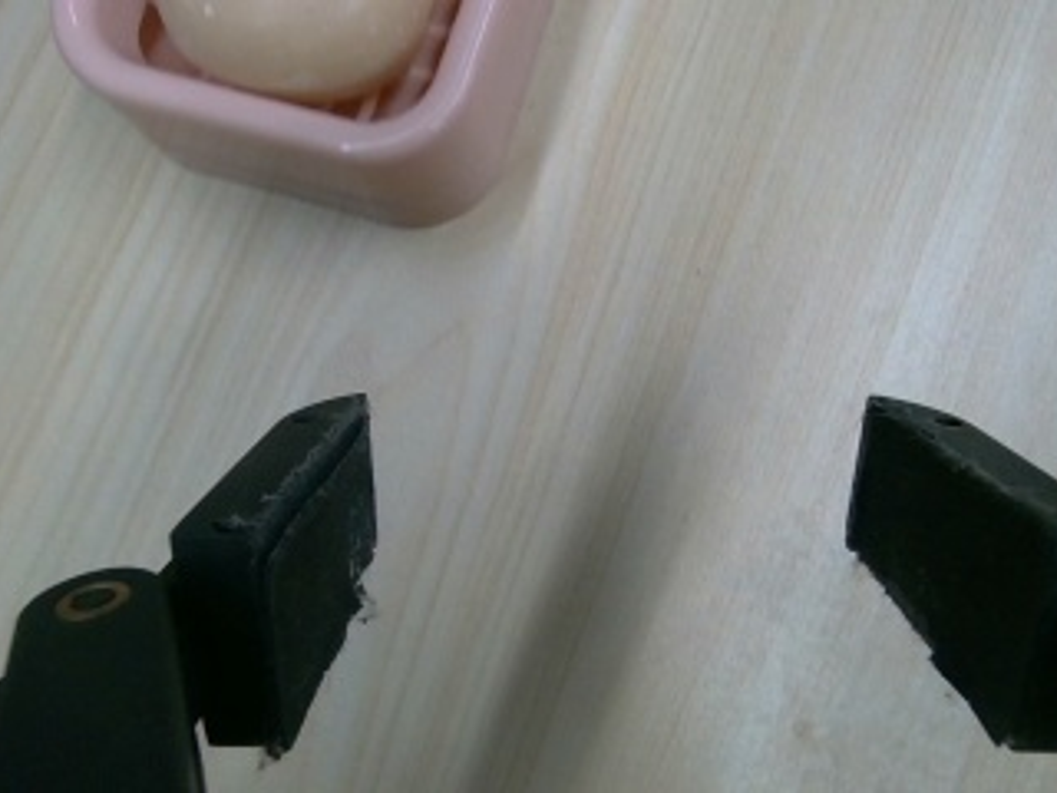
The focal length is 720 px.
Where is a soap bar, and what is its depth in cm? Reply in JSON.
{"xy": [305, 51], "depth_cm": 12.7}
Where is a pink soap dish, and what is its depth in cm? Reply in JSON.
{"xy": [388, 156], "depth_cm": 12.9}
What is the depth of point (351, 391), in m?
0.158
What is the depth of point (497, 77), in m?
0.138
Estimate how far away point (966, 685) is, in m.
0.078
